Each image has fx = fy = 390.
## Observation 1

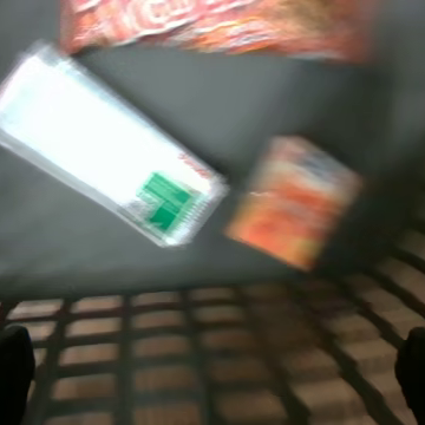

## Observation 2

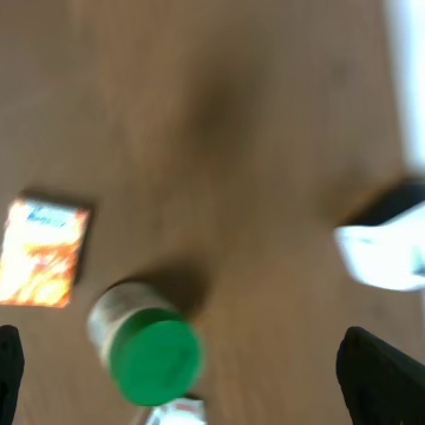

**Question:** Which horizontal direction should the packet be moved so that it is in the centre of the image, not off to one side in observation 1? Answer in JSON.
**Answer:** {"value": "left"}

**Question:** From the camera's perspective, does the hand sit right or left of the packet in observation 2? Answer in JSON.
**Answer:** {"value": "right"}

